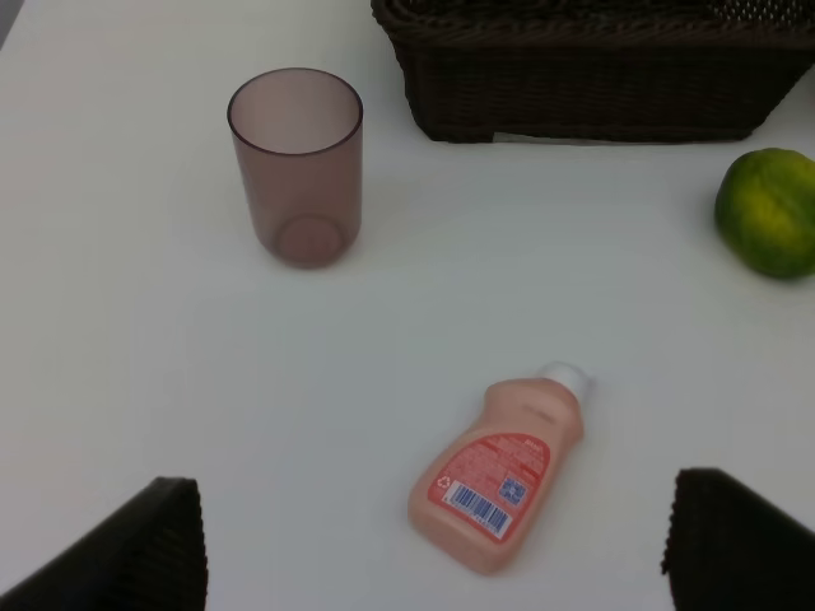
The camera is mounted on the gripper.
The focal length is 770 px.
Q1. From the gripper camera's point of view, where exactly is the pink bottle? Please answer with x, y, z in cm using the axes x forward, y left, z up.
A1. 35.4, -2.9, -8.8

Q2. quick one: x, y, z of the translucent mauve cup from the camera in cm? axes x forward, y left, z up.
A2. 43.7, 6.6, 10.9

